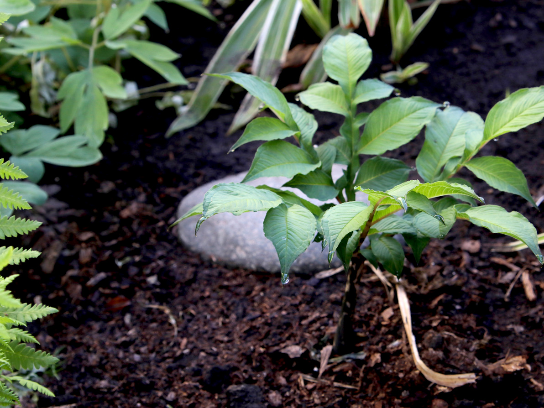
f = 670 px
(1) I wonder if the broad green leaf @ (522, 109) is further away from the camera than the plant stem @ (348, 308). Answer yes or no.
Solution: No.
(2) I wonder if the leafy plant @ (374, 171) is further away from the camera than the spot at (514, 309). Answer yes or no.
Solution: No.
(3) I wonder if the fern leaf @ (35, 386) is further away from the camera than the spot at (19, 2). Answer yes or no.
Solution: No.
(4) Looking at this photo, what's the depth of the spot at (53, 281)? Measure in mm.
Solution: The camera is 895 mm from the spot at (53, 281).
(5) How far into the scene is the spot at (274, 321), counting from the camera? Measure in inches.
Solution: 32.9 in.
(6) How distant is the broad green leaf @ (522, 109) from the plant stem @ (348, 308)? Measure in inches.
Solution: Approximately 10.7 in.
